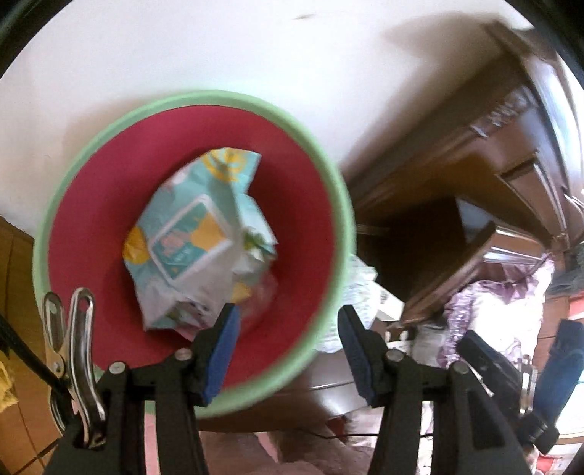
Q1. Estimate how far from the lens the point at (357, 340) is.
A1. 8.4cm

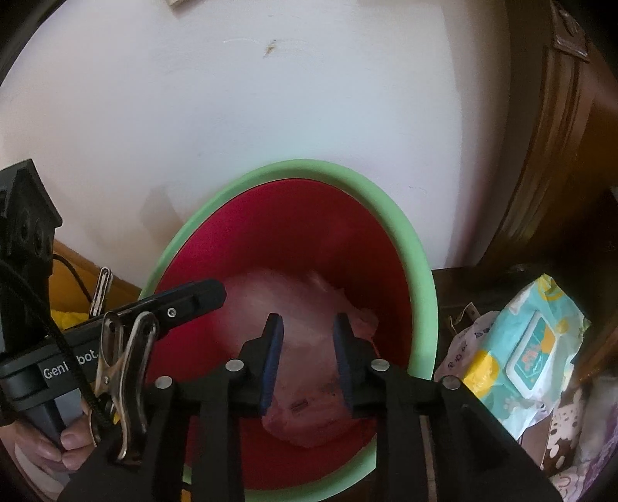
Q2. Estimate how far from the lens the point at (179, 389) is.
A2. 6.7cm

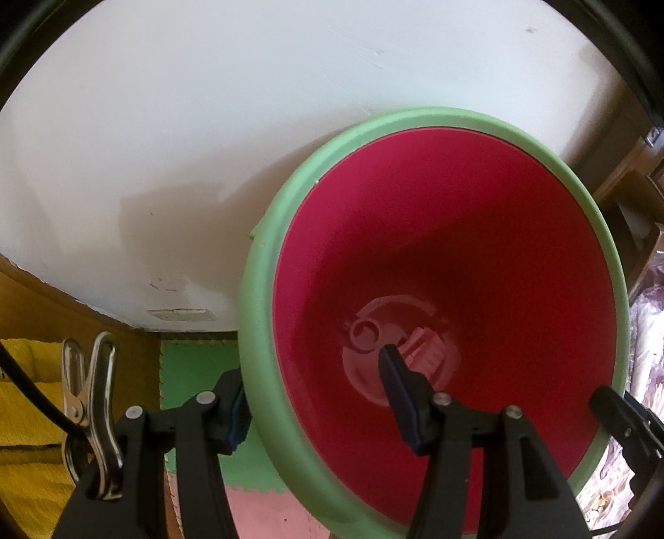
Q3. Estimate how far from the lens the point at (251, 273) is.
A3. 9.5cm

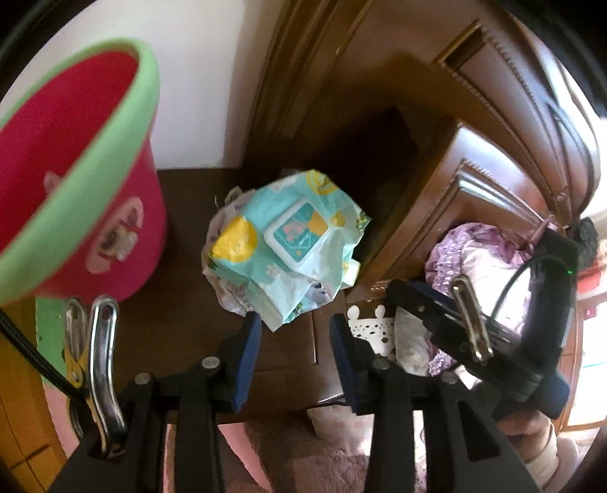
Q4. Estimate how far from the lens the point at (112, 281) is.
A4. 16.7cm

